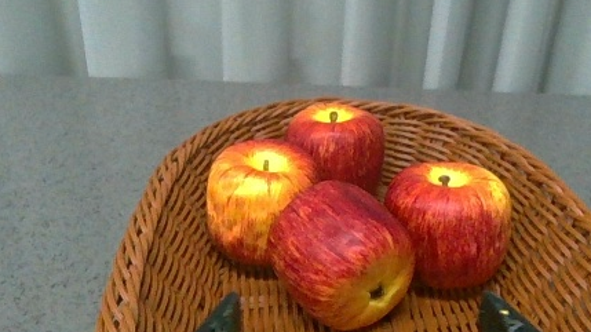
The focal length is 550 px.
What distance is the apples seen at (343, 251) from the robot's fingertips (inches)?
around 6.0 inches
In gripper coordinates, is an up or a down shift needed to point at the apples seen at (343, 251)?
down
